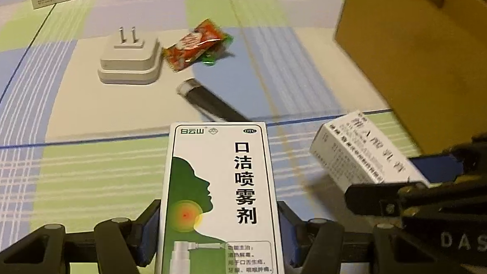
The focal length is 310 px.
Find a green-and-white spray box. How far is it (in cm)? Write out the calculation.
Location: (220, 200)
Opposite edges: (161, 211), (277, 206)
Size in the image = √((277 - 161)² + (211 - 206)²) = 116 px
Real size ≈ 5.3 cm
Distance = focal length × real size / size in the image = 310 × 5.3 / 116 = 14.2 cm
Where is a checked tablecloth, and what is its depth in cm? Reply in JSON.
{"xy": [22, 117], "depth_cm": 26.1}
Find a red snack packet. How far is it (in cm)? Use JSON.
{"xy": [193, 45], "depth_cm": 32.1}
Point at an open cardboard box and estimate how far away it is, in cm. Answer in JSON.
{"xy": [447, 51], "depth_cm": 21.1}
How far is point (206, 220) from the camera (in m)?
0.133
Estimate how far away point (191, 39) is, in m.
0.326
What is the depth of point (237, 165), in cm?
15.4
